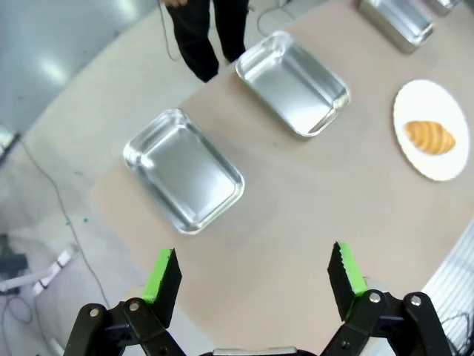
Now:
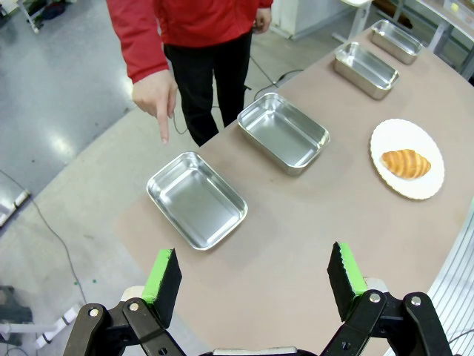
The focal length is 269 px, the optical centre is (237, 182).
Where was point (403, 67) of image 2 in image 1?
[436, 18]
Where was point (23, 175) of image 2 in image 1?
[10, 115]
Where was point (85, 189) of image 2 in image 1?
[73, 123]
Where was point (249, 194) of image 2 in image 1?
[248, 160]
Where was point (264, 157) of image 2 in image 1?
[267, 113]
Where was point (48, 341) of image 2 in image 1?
[44, 287]
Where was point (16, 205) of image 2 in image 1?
[4, 147]
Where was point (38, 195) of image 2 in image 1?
[26, 134]
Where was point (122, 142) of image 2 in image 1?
[111, 70]
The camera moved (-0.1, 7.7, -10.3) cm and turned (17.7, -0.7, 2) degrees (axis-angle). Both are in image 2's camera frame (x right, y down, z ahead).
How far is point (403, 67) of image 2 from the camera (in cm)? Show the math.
Match in image 1: (436, 18)
Lens distortion: too large to triangulate
Depth by eye ≈ 72.0 cm
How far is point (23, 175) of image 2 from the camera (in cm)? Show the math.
Match in image 1: (10, 115)
Lens distortion: too large to triangulate
Depth by eye ≈ 165.9 cm
